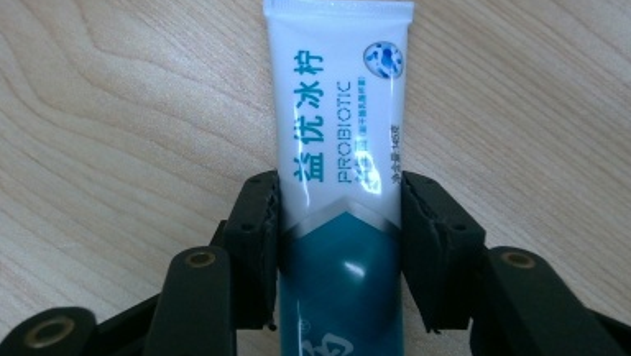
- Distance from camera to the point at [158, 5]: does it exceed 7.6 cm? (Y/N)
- Y.
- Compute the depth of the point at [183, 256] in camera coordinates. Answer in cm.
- Its depth is about 6.8 cm.
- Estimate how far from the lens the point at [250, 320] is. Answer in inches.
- The depth is 2.8 in.
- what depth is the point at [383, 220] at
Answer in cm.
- Estimated at 8.3 cm.
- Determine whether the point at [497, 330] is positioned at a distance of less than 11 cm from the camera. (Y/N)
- Y.
